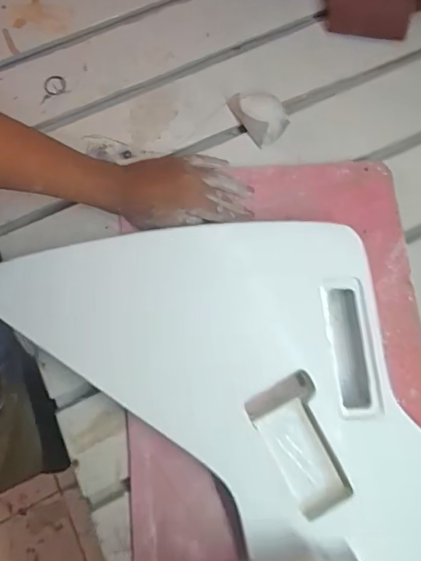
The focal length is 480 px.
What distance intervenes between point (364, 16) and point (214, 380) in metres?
0.486

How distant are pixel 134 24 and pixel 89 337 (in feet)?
1.300

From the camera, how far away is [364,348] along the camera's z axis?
1.839ft

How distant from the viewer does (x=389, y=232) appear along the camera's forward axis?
59.6 cm

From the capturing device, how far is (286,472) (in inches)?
21.94

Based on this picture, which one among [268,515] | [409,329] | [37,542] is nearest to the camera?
[268,515]

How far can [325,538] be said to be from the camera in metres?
0.544

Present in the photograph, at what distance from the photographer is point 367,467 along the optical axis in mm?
554

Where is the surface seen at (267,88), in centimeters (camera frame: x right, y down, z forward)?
(7.7, -25.7, 60.4)

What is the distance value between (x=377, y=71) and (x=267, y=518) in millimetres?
531

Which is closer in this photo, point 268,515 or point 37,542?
point 268,515

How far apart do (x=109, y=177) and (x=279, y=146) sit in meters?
0.229

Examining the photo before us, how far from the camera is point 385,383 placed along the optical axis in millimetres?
561

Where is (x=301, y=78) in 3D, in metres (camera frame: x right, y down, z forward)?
(0.123, -0.273, 0.608)

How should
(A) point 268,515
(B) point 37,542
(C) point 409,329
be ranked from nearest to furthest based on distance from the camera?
(A) point 268,515 < (C) point 409,329 < (B) point 37,542

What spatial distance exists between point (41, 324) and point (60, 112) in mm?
259

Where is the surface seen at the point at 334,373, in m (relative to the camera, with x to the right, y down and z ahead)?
(0.126, 0.084, 0.557)

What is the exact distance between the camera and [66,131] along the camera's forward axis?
0.574m

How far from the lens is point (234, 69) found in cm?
59.3

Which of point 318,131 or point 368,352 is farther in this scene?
point 318,131

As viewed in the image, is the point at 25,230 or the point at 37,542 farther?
the point at 37,542

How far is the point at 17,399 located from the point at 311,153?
18.86 inches

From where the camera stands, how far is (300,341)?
0.559 m
